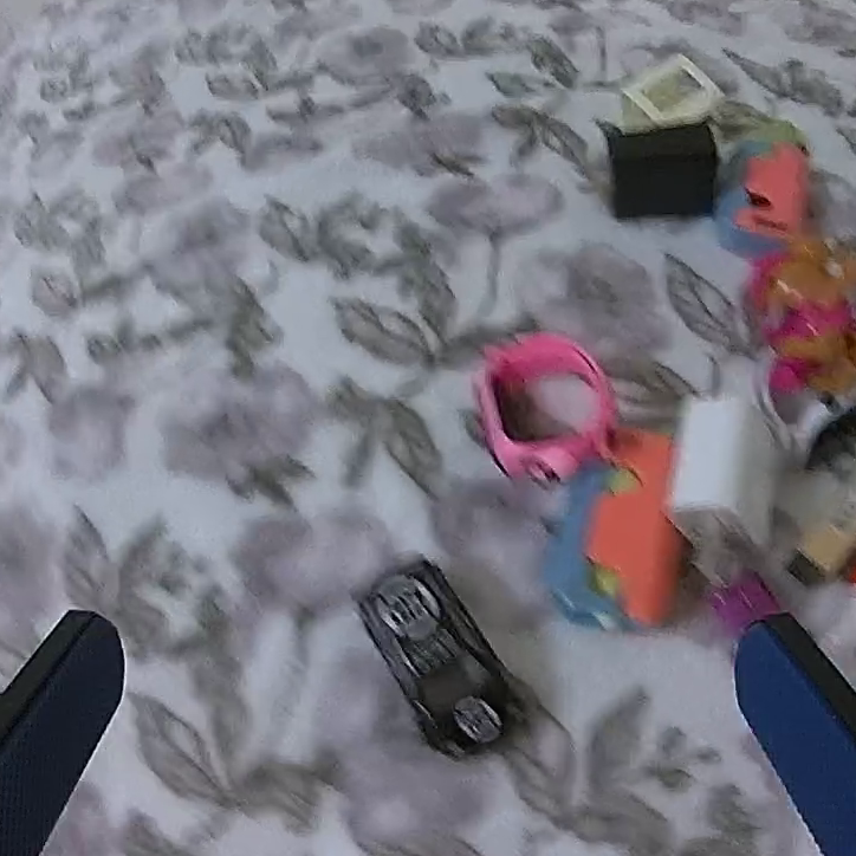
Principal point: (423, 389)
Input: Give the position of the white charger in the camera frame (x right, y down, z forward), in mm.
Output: 96, 20, 221
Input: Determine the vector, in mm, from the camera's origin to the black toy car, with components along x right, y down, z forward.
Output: 6, 83, 222
